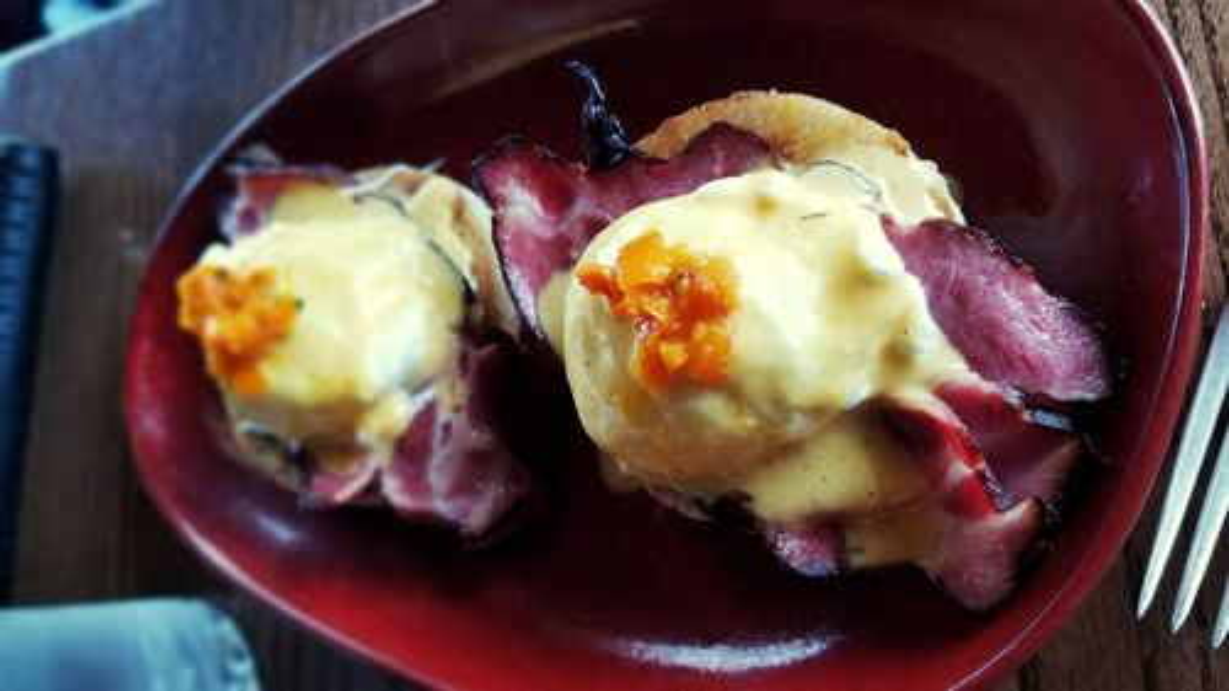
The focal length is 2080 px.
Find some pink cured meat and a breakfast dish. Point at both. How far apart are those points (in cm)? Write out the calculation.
Pink cured meat: pixel (588, 200), depth ≈ 50.0 cm
Breakfast dish: pixel (800, 335), depth ≈ 44.9 cm
Offset across the image ≈ 5.7 cm
Depth offset = 50.0 - 44.9 = 5.1 cm
Distance = √(offset across the image² + depth offset²) = √(5.7² + 5.1²) = 7.6 cm
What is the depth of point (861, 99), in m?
0.51
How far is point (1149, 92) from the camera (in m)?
0.46
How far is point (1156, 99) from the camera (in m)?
0.46
